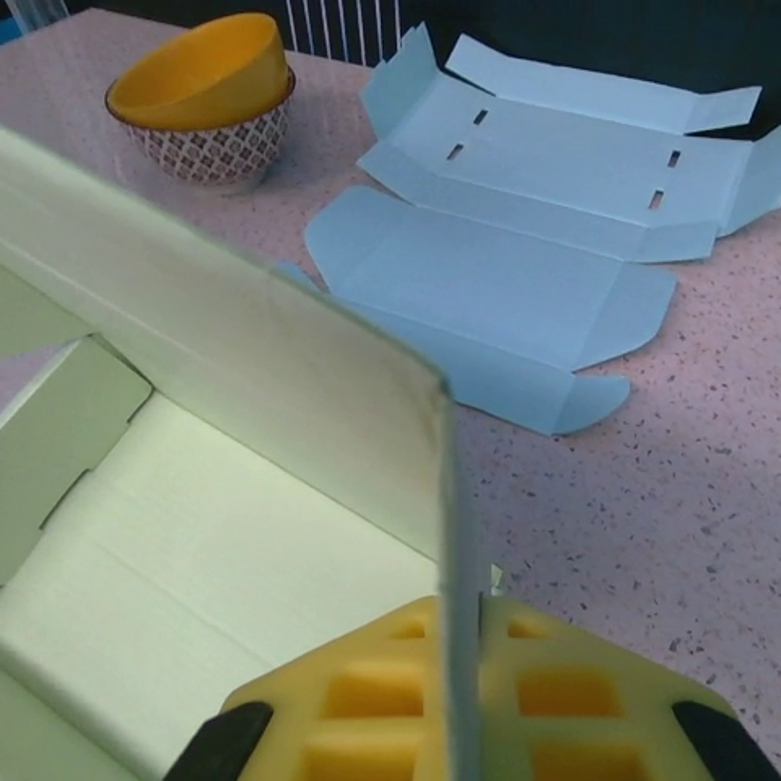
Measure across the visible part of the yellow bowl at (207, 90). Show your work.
Actual span ≈ 11.1 cm
Edge pixels: (109, 105), (285, 54)
Span in pixels = √((285 - 109)² + (105 - 54)²) = 183 px
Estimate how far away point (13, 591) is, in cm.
20.5
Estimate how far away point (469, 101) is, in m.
0.481
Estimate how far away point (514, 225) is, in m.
0.401
